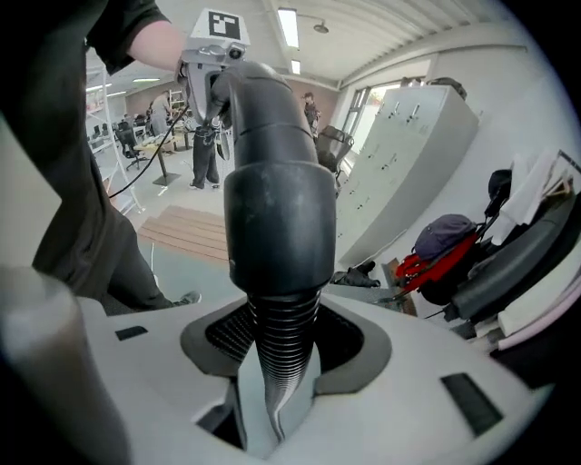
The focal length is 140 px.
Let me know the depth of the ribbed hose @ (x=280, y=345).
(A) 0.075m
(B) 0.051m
A
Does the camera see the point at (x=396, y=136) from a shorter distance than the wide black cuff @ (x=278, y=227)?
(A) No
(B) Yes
A
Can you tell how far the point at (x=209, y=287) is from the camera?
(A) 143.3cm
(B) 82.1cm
B
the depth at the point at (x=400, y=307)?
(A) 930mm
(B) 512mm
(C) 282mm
A
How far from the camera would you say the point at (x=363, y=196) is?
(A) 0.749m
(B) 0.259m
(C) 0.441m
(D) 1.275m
D
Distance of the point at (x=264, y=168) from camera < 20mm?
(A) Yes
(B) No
B
